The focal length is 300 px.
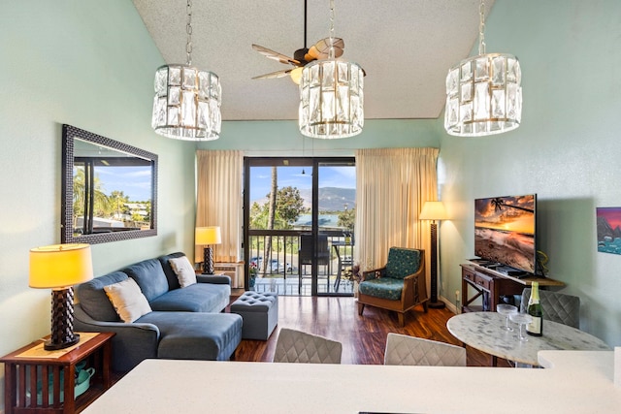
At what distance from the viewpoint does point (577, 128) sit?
2.22 meters

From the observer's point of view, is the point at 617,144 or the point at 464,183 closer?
the point at 617,144

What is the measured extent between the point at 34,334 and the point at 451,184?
483 centimetres

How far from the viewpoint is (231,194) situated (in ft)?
16.2

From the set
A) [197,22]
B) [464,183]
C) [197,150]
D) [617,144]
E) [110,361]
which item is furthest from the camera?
[197,150]

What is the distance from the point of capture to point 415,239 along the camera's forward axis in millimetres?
4773

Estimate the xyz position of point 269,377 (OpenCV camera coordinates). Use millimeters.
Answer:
(-140, 581, 1026)

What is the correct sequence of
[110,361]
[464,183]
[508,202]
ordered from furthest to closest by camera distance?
1. [464,183]
2. [508,202]
3. [110,361]

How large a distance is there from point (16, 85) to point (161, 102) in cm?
170

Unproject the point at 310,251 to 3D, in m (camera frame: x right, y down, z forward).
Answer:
(-0.01, 0.74, 5.00)

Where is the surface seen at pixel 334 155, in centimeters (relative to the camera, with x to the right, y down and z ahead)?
(39, -84, 495)

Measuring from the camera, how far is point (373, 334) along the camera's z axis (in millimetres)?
3473

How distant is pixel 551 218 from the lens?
252 cm

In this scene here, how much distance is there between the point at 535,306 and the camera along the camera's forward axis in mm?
1774

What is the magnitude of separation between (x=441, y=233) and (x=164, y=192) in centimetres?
417

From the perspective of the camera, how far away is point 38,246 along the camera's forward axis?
7.38 feet

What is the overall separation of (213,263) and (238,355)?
7.20ft

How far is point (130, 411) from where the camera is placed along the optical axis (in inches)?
33.7

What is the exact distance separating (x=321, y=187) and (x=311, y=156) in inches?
21.1

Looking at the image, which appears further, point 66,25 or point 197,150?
point 197,150

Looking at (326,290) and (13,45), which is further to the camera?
(326,290)

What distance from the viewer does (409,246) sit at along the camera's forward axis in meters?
4.77

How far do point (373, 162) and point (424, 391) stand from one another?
4128 millimetres
